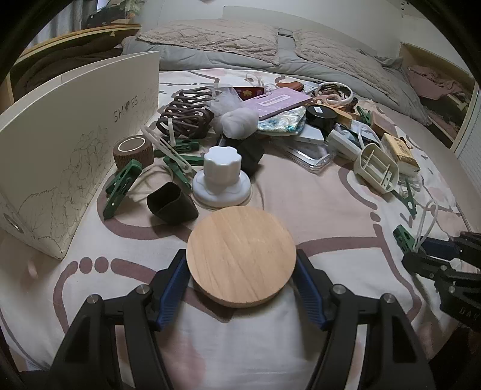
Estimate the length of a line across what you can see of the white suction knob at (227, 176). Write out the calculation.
Real size ≈ 4.6 cm
Edges: (194, 176), (247, 176)
Size in pixels = 247 - 194 = 53 px
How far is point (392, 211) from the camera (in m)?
0.162
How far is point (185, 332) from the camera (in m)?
0.085
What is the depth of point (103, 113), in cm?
13.3
